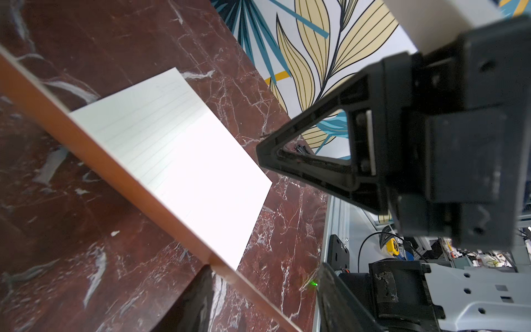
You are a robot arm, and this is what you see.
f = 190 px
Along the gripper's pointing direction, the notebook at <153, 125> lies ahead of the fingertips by 139 mm.
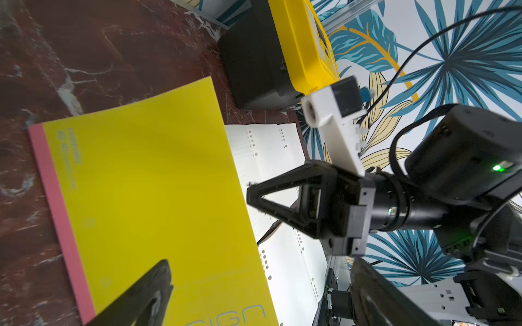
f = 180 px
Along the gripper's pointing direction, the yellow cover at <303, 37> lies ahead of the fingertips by 279 mm.
